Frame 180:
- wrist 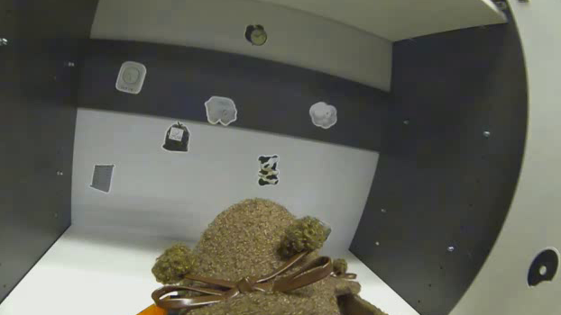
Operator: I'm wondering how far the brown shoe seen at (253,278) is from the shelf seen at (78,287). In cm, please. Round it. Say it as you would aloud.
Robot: Twenty-four centimetres
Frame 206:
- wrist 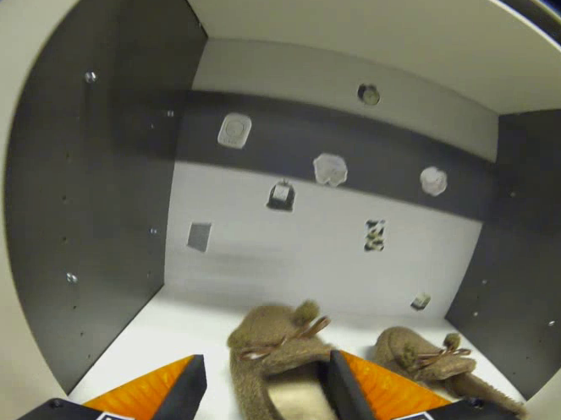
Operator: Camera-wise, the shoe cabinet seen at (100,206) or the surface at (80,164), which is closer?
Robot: The surface at (80,164)
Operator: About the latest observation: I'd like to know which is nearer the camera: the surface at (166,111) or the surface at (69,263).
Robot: The surface at (69,263)
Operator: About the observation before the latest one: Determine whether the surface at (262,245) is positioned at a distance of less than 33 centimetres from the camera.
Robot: Yes
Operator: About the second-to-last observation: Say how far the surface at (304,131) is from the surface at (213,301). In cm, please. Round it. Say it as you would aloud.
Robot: Thirty-six centimetres
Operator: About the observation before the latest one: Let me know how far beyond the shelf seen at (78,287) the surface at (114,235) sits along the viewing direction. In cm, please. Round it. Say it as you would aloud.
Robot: Fourteen centimetres
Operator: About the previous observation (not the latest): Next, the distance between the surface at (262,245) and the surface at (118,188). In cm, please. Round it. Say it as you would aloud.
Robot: Thirty-two centimetres
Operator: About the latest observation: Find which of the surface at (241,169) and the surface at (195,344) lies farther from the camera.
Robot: The surface at (241,169)
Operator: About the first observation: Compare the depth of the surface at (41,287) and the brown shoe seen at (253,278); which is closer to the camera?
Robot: The brown shoe seen at (253,278)
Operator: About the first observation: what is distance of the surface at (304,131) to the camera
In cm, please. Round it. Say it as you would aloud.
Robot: Forty-four centimetres
